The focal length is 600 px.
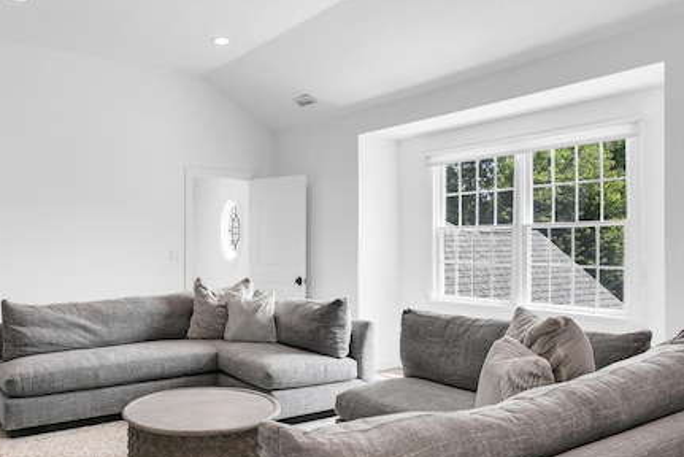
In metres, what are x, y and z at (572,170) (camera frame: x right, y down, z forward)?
(1.70, -0.42, 4.69)

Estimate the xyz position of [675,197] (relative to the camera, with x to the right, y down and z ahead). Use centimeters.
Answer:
(189, -17, 365)

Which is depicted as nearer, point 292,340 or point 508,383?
point 508,383

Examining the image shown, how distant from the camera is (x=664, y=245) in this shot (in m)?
3.88

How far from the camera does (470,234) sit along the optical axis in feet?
17.6

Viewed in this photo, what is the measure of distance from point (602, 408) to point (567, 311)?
10.3 ft

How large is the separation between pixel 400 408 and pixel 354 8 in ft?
9.48

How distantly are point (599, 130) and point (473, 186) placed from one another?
1.16 metres

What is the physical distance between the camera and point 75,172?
209 inches

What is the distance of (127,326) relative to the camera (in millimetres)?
4227

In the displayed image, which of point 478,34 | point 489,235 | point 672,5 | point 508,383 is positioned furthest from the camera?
point 489,235

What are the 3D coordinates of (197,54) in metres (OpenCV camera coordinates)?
(-1.33, -1.59, 5.47)

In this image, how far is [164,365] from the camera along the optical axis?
388 cm

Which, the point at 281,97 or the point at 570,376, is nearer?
the point at 570,376

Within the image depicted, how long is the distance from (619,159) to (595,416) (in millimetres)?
3211

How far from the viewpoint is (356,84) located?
529 cm

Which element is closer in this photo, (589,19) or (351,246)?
(589,19)

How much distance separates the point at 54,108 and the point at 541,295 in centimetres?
446

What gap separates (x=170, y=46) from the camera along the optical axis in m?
5.23

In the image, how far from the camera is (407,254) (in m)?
5.84

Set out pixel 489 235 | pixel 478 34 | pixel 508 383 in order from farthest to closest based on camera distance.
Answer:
1. pixel 489 235
2. pixel 478 34
3. pixel 508 383

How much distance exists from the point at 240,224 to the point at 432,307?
7.66ft

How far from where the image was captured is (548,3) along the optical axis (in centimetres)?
376
